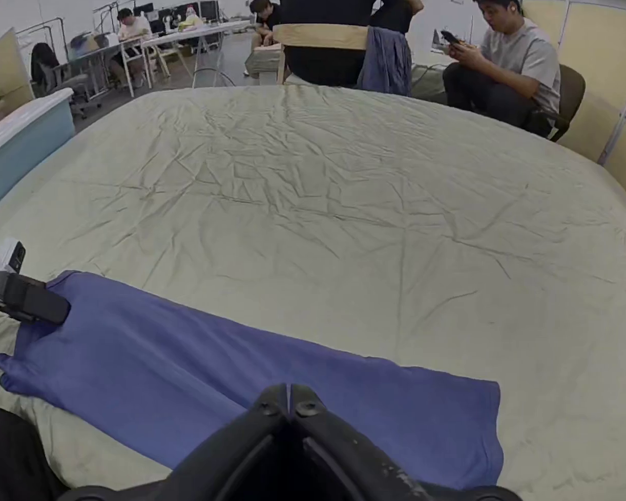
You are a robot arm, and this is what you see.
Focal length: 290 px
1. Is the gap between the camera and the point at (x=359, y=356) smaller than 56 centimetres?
Yep
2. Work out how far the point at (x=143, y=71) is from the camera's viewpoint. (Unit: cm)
Roughly 304.5 centimetres from the viewpoint.
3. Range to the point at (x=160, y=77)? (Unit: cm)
I'd estimate 349.9 centimetres.
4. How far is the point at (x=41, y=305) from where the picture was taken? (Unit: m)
The point at (x=41, y=305) sits about 0.234 metres away.
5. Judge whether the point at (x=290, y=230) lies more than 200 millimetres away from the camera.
Yep
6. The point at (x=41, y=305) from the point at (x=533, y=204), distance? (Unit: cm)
It's about 82.4 centimetres.
